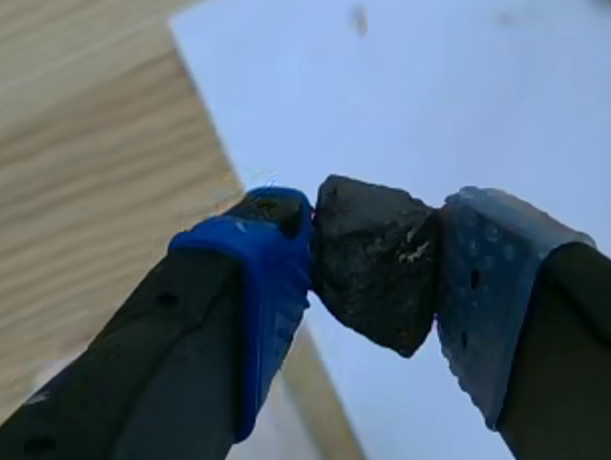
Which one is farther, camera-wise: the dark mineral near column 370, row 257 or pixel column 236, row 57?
Pixel column 236, row 57.
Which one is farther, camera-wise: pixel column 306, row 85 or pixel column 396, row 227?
Pixel column 306, row 85.
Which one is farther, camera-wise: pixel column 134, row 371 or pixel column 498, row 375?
Pixel column 498, row 375.
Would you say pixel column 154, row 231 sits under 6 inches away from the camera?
Nope.
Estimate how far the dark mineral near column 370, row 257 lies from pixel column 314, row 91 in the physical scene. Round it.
Approx. 4 inches.
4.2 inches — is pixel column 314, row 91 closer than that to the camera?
Nope.
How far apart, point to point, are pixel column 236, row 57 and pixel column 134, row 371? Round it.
Approx. 6 inches.
